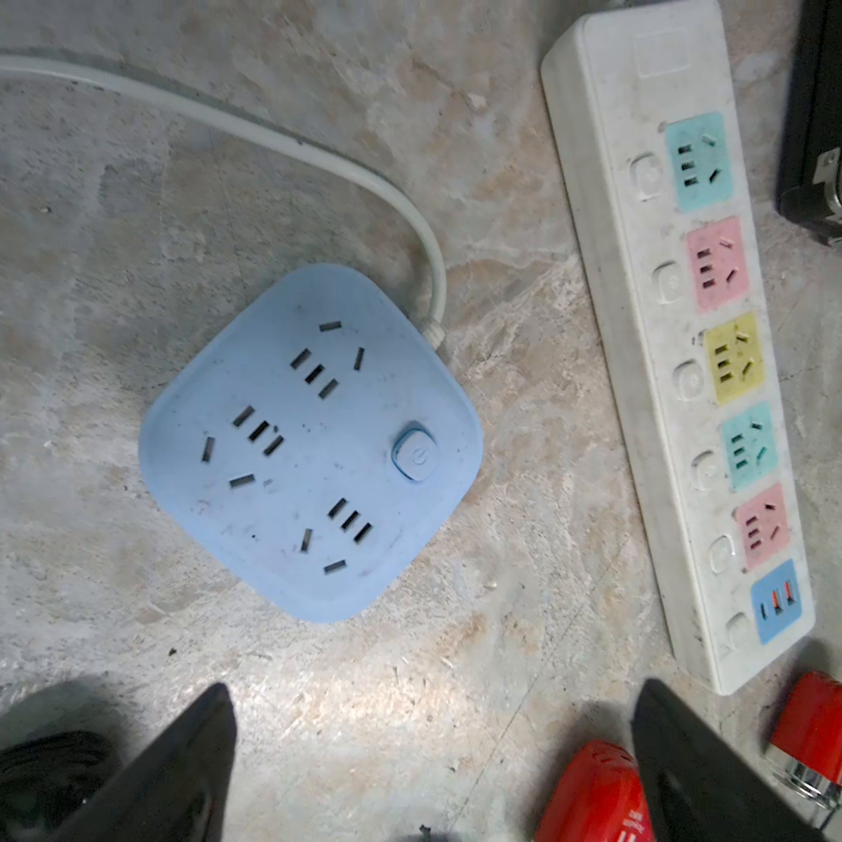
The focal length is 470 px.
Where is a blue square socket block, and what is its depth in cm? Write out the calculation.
Position in the image: (309, 444)
Opposite edges: (213, 555), (420, 334)
Size in the image = sqrt((420 - 213)^2 + (555 - 334)^2) = 303 px
Real size: about 9.7 cm
Distance from the camera = focal length * real size / size in the image = 470 * 9.7 / 303 = 15.0 cm
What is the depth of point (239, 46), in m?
0.169
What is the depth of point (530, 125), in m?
0.211
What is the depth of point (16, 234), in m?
0.150
